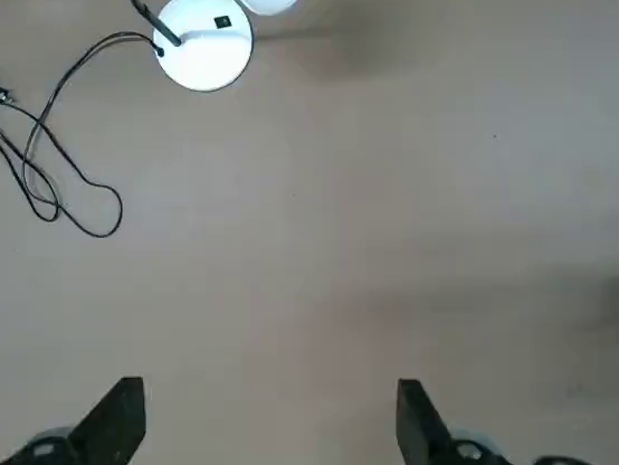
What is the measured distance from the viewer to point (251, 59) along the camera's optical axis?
2.046 ft

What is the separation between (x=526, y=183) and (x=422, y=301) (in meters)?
0.226

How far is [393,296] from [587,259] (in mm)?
288

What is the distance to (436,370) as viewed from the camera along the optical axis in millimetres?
649

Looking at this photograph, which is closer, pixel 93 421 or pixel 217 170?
pixel 93 421

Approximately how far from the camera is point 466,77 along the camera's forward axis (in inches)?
24.66

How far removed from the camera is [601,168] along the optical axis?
0.634 metres

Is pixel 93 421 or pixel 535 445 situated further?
pixel 535 445

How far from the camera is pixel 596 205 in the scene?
2.091 feet

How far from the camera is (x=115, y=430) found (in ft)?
0.380

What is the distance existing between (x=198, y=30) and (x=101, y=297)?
41.3cm

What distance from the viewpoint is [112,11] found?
0.618 metres

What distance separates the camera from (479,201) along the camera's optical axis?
636 millimetres

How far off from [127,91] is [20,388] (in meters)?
0.484

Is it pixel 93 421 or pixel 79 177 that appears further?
pixel 79 177

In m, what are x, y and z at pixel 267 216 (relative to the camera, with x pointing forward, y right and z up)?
(0.635, -0.062, 0.023)

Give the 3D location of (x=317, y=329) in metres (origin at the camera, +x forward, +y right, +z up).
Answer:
(0.644, 0.012, -0.144)
